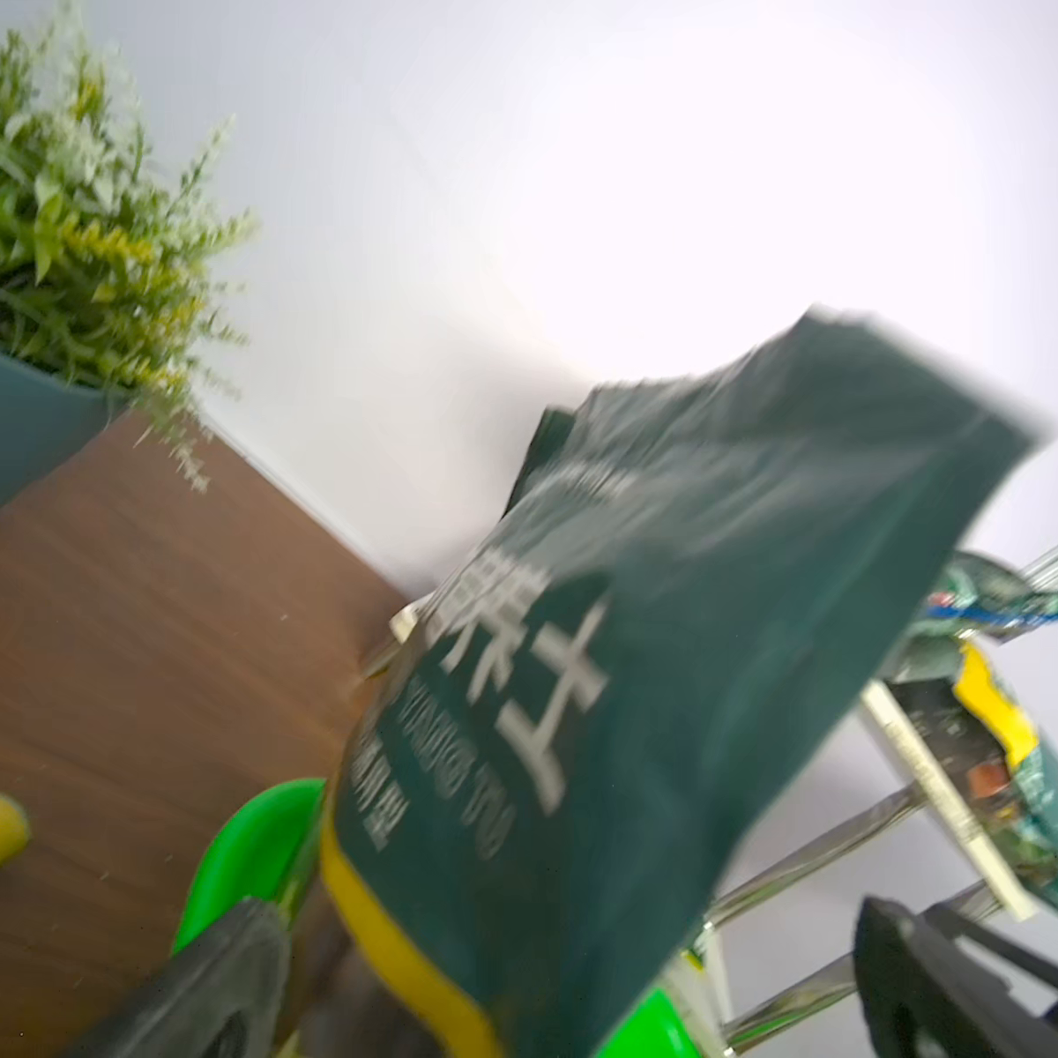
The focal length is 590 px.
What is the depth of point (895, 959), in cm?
8.3
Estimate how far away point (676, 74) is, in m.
0.50
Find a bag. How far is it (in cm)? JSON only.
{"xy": [639, 655], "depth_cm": 10.1}
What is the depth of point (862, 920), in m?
0.09
